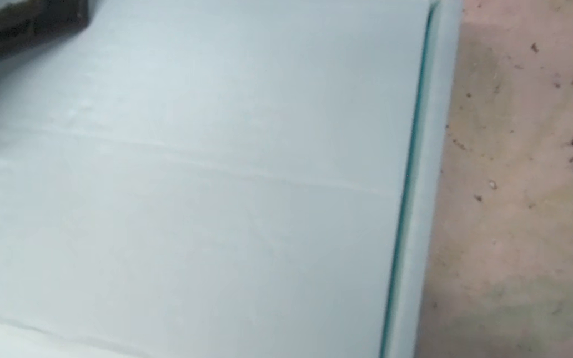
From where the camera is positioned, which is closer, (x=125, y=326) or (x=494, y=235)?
(x=125, y=326)

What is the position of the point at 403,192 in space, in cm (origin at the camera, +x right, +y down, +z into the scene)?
(2.7, 0.4, 9.4)

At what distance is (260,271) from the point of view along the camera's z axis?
8.9 cm

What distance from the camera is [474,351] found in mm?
119

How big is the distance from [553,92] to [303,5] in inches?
3.61

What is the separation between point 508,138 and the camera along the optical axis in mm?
139

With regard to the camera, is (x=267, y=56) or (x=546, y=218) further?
(x=546, y=218)

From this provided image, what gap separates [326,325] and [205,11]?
0.088 m

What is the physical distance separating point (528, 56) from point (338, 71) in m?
0.082

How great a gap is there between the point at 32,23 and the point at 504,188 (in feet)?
0.495

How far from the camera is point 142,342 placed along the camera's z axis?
8.5 cm

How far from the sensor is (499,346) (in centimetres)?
11.9

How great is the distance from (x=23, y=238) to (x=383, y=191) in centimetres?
9.6

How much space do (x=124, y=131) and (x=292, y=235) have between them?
55 millimetres

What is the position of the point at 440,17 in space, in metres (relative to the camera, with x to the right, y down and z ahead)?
(0.038, -0.037, 0.106)

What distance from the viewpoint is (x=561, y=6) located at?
0.498ft

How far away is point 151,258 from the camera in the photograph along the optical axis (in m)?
0.092

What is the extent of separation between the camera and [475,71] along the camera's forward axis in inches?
5.79

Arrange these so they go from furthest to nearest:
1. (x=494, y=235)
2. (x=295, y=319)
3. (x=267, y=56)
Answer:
1. (x=494, y=235)
2. (x=267, y=56)
3. (x=295, y=319)

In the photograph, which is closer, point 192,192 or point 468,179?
point 192,192

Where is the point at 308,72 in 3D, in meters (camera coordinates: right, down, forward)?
(0.005, -0.025, 0.105)

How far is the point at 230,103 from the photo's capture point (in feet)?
0.341

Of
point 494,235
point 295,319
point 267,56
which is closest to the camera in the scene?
point 295,319
